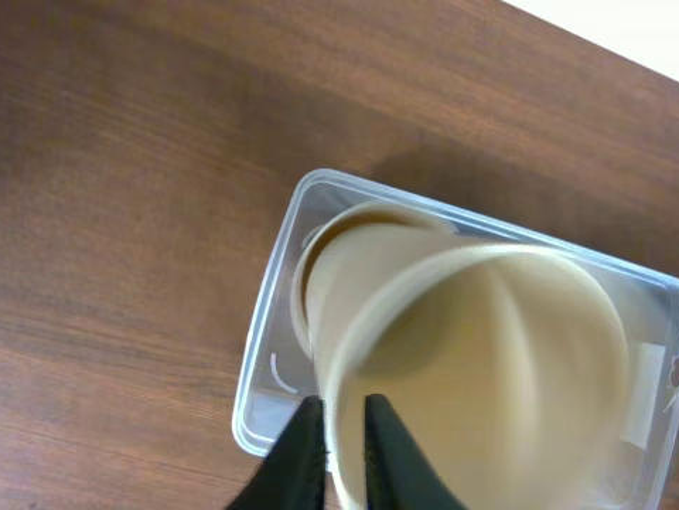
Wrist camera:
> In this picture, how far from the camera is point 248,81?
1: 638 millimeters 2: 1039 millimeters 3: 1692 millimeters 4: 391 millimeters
4: 391 millimeters
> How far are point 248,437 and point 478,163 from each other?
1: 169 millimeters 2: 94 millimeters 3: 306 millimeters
3: 306 millimeters
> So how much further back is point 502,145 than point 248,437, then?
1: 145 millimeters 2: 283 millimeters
1: 145 millimeters
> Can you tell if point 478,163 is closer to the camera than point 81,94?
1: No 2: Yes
1: No
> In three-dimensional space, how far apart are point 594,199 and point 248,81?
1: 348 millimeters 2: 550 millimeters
1: 348 millimeters
